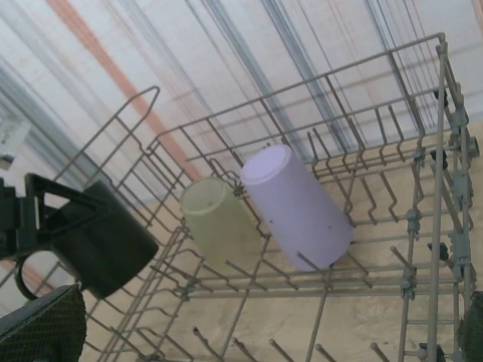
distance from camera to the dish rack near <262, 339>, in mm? 463
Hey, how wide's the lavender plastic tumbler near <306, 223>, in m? 0.07
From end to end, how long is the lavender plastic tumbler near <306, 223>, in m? 0.14
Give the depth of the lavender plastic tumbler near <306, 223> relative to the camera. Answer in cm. 41
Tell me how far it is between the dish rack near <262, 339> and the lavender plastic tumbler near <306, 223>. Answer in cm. 16
